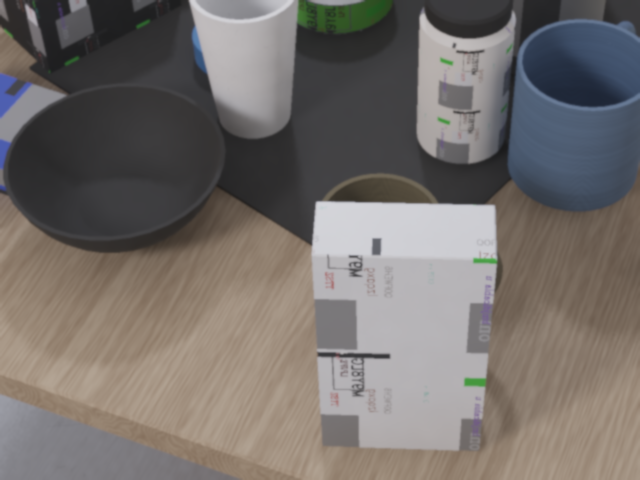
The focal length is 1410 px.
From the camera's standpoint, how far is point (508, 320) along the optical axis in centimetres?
87.0

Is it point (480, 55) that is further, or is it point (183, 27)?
point (183, 27)

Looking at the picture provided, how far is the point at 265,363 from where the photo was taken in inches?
33.63

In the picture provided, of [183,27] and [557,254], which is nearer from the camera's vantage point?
[557,254]

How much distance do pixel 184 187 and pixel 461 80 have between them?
19.8cm

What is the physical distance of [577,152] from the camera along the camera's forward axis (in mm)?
886

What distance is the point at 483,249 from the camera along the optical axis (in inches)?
27.02

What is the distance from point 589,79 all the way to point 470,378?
0.28m

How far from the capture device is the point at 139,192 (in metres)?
0.94

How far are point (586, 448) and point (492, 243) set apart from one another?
180mm

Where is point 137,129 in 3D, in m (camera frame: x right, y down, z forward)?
(-0.125, -0.076, 0.961)

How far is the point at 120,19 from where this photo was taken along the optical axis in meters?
1.05

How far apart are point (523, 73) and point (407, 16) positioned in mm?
203

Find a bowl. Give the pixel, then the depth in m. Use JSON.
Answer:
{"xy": [115, 166], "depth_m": 0.960}

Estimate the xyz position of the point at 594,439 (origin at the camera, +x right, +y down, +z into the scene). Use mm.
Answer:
(158, 115, 810)

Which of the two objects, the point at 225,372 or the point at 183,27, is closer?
the point at 225,372

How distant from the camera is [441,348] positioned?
2.418 ft

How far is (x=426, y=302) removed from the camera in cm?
70.9

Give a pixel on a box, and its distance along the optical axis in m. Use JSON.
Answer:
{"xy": [403, 322], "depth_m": 0.723}
